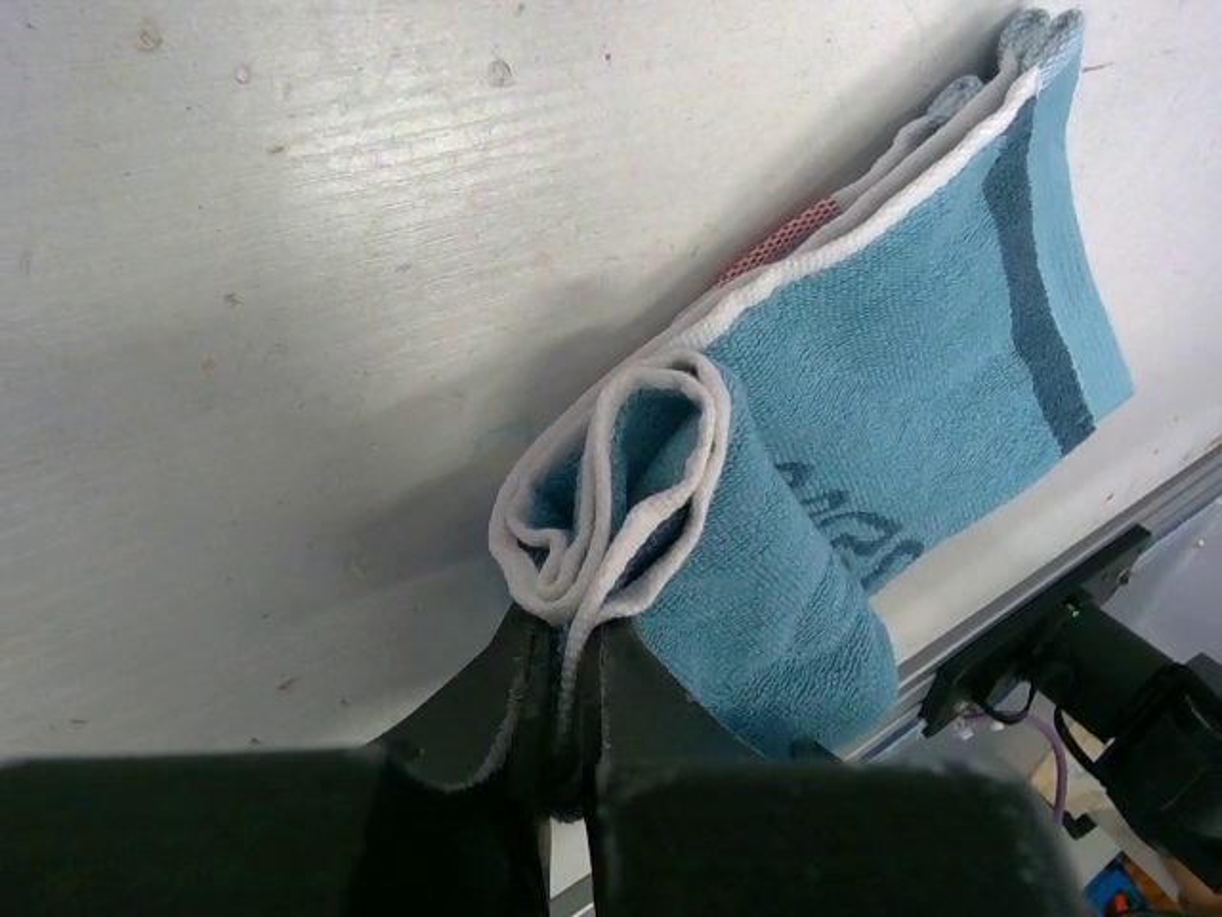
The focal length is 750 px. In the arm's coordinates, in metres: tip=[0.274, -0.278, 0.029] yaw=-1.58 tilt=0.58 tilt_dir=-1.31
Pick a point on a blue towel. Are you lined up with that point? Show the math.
Blue towel: pixel (854, 400)
Going straight down, the gripper lands at: (538, 531)
Error right in the picture ~ 0.075 m
Error up in the picture ~ 0.016 m
Picture right, in the arm's axes = (cos(yaw), sin(yaw)) = (cos(-1.58), sin(-1.58)) = (-0.009, -1.000)
Picture up, in the arm's axes = (-sin(yaw), cos(yaw)) = (1.000, -0.009)
Move = error right * picture right + error up * picture up = 0.075 * (-0.009, -1.000) + 0.016 * (1.000, -0.009) = (0.015, -0.075) m
Goal = tip + move = (0.274, -0.278) + (0.015, -0.075) = (0.289, -0.353) m
Distance to move = sqrt(0.015**2 + (-0.075)**2) = 0.076 m
Lined up (within 0.02 m)? 0.076 >= 0.02, so no
